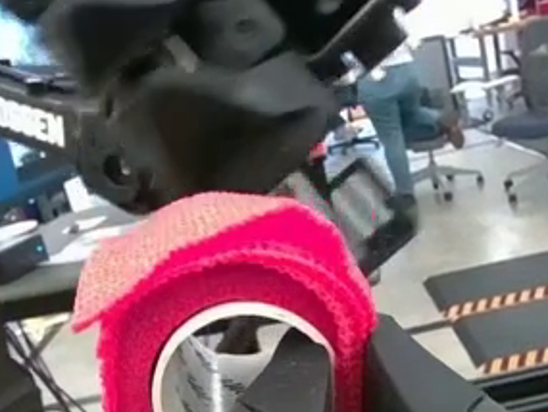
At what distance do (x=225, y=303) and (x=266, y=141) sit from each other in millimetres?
110

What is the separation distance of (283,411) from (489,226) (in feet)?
12.57

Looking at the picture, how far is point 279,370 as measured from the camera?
3.24 inches

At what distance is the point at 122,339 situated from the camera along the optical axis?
0.10m

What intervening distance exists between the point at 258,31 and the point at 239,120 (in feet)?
0.16

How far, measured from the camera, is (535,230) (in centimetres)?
348.5

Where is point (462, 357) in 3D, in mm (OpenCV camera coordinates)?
(726, 582, 2350)

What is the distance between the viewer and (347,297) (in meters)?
0.09

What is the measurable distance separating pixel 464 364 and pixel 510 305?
513 mm

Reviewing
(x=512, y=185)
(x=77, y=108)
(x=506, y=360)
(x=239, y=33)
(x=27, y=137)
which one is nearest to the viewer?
(x=239, y=33)

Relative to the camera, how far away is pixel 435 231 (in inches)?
152.12

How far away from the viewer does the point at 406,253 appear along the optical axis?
11.674 feet

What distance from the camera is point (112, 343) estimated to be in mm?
95

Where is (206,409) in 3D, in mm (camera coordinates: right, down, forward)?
(-11, 34, 103)

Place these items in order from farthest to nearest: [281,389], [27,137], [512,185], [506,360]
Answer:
[512,185] → [506,360] → [27,137] → [281,389]

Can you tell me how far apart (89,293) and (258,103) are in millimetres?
101

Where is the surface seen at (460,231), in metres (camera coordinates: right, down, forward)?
(1.119, 0.159, 3.716)

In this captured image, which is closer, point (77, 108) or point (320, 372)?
point (320, 372)

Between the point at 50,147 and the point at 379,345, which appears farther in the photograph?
the point at 50,147

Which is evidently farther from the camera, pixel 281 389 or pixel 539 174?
pixel 539 174

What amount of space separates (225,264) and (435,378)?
1.38 inches

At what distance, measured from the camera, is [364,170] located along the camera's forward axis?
0.746 feet

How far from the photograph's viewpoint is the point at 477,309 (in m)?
2.69
